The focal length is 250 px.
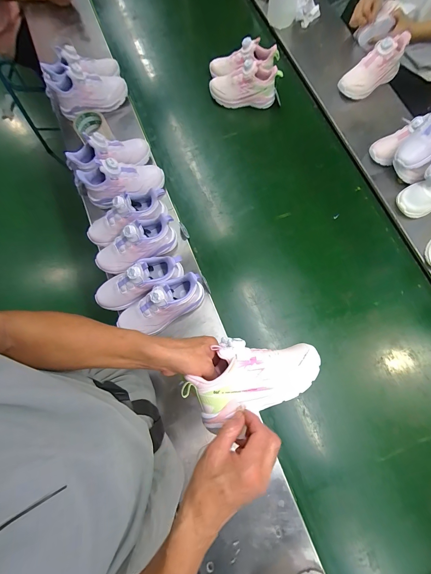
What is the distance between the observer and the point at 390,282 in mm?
684

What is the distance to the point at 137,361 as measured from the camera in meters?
0.369

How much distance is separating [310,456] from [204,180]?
32.26 inches

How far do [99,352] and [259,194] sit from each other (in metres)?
0.637

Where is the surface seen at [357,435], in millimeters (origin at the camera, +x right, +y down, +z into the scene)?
(346, 360, 575)

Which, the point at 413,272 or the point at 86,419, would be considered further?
the point at 413,272

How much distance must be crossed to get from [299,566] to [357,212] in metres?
0.897

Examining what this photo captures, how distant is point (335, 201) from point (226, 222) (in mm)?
340

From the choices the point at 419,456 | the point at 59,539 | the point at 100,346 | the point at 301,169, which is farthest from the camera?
the point at 301,169

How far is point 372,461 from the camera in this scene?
0.557 m

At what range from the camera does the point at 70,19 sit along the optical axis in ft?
3.571

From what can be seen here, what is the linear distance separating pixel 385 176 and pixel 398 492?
0.845 metres

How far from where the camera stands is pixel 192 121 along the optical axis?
0.876 meters

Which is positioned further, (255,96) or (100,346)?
(255,96)

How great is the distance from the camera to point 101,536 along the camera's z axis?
0.253m

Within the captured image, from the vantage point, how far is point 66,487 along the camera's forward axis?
22.3 cm

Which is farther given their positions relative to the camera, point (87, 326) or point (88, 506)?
point (87, 326)

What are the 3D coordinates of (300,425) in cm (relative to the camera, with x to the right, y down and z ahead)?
(20.8, 34.1, 58.9)

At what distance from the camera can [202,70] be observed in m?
0.950

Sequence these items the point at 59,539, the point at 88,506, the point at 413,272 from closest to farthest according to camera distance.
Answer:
the point at 59,539
the point at 88,506
the point at 413,272

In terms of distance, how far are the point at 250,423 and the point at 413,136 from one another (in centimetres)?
80.7

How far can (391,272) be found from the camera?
2.284 ft

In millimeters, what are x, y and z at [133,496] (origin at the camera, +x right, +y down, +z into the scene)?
(-105, 271, 316)
